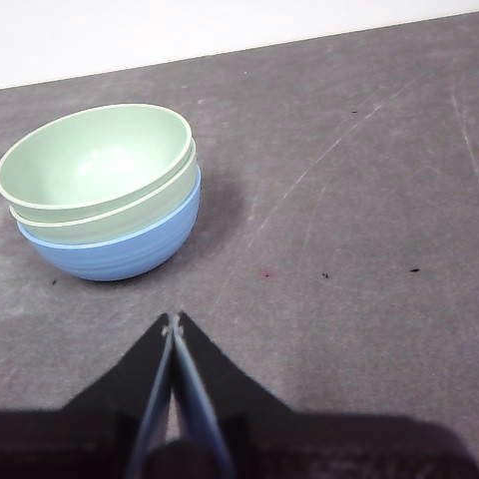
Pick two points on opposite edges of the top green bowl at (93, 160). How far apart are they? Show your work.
Physical size ≈ 12.6 cm
Edge pixels: (0, 192), (190, 129)
Size in the image = √((190 - 0)² + (192 - 129)²) = 200 px
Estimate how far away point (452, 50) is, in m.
0.54
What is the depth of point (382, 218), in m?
0.32
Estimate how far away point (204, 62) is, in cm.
68.7
